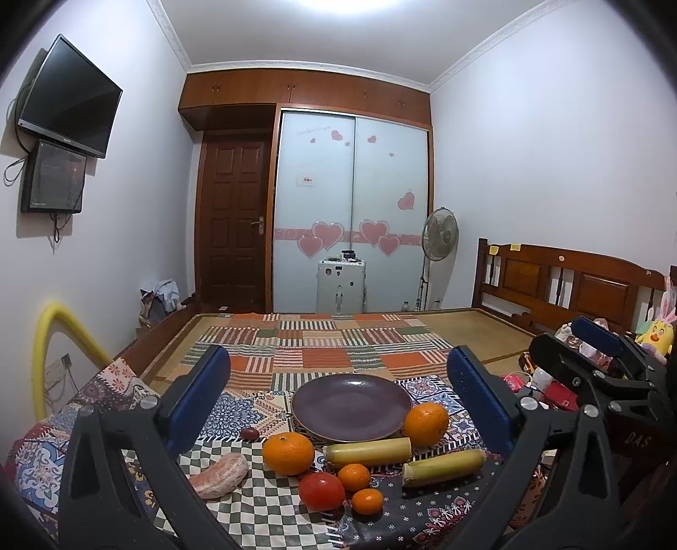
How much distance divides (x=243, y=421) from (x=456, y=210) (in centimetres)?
219.8

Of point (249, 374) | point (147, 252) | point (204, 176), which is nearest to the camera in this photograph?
point (249, 374)

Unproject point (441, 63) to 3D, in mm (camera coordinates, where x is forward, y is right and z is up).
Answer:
(1705, 952, 1961)

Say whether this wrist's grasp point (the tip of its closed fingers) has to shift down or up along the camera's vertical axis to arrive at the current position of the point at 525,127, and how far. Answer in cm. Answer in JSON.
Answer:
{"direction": "up", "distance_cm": 96.0}

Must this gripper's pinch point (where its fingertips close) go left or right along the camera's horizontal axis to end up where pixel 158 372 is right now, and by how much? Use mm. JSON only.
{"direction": "left", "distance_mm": 637}

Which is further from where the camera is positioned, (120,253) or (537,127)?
(120,253)

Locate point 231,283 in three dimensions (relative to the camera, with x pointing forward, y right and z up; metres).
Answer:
(2.720, -1.197, -0.115)

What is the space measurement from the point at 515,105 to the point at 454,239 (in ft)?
3.901

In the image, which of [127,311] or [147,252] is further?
[147,252]

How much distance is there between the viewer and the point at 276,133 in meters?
2.033

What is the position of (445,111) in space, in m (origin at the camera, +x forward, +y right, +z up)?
(2.014, 1.025, 1.567)

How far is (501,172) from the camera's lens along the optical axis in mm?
1448

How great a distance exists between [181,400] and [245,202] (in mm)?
2861

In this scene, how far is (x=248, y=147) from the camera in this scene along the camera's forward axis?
2555mm

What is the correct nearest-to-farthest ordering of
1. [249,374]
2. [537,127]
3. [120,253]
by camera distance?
1. [249,374]
2. [537,127]
3. [120,253]

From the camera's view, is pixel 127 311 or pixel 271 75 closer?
pixel 127 311

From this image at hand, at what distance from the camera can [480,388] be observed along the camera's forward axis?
0.268ft

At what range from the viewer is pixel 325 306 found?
200.2cm

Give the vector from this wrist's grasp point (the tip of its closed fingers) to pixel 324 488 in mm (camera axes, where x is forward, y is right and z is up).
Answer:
(61, -14, -180)

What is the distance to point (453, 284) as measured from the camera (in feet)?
6.872

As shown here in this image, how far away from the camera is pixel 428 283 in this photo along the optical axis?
2243 mm

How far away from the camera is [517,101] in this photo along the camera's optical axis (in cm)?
113.6

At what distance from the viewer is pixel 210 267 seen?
2.661 m

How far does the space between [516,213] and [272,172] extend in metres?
1.917

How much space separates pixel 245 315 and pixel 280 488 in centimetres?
127.4

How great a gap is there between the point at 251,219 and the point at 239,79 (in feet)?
5.007

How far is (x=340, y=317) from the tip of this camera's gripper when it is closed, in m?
1.372
